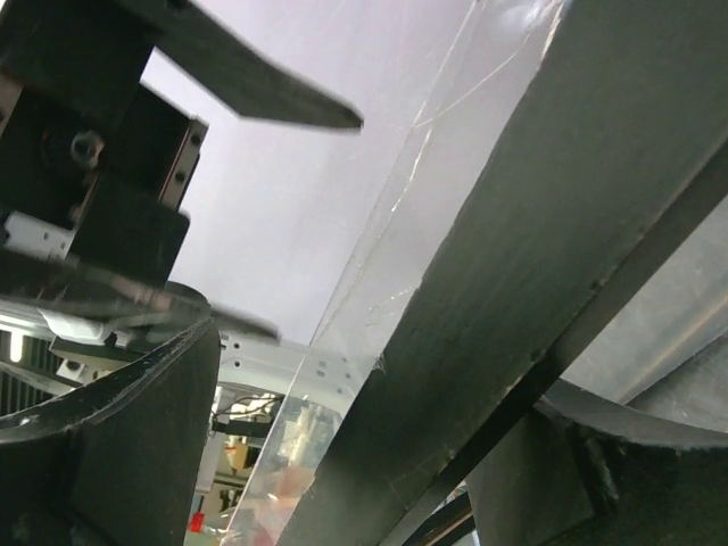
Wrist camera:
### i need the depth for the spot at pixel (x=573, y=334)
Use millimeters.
76

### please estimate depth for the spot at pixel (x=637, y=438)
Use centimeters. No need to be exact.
7

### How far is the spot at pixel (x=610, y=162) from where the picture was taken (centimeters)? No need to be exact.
7

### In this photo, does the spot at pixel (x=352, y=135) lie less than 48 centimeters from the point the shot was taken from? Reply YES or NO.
NO

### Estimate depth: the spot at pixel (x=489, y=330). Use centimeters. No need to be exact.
8

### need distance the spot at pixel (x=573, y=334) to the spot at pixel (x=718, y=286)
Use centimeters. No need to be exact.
34

